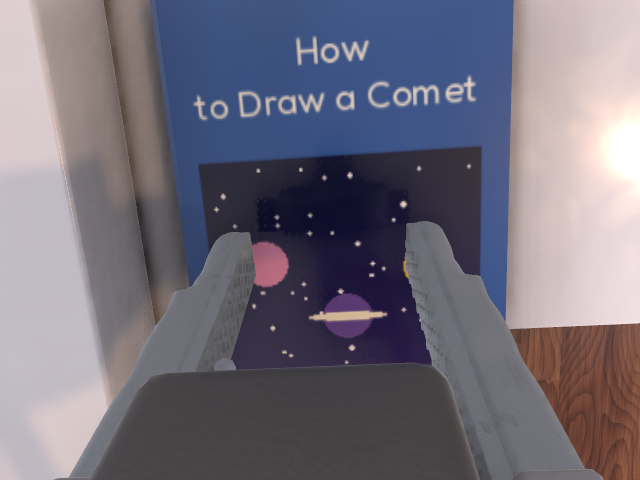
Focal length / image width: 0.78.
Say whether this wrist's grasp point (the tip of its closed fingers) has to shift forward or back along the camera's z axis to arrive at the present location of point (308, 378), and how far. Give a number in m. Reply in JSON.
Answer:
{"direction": "back", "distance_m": 0.120}

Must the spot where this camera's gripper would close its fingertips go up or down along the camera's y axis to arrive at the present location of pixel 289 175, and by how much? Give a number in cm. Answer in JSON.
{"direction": "up", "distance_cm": 2.9}

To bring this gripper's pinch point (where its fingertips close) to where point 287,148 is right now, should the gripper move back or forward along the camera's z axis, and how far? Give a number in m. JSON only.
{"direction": "forward", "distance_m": 0.025}

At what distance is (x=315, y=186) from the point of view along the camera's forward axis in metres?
0.197

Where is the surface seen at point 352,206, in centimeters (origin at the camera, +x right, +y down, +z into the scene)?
(1.3, -1.3, 19.9)

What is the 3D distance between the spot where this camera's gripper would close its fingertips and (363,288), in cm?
4.4

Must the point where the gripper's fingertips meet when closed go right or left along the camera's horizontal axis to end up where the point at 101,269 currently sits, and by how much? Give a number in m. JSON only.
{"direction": "left", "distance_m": 0.081}

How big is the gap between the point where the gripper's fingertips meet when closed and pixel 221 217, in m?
0.055

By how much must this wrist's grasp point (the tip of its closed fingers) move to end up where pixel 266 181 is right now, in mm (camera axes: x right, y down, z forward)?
(-24, -26, 29)

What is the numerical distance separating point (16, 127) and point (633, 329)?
1071mm

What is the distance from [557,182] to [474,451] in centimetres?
15.5

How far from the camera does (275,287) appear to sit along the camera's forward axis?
0.208 metres

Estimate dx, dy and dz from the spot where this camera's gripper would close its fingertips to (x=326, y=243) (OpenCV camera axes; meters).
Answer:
(0.000, -0.002, 0.034)

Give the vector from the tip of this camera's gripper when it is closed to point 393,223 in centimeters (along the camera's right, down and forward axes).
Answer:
(2.6, -1.0, 3.1)

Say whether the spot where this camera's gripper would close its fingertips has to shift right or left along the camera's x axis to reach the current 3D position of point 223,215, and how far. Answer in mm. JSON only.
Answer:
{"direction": "left", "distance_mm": 42}

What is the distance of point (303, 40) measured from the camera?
7.24 inches

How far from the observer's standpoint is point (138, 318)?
0.686 ft

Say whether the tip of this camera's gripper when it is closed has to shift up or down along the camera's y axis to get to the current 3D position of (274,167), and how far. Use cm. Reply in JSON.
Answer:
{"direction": "up", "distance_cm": 3.2}

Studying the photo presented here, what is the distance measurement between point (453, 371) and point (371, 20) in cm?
13.4

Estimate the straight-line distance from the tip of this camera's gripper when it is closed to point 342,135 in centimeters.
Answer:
4.9
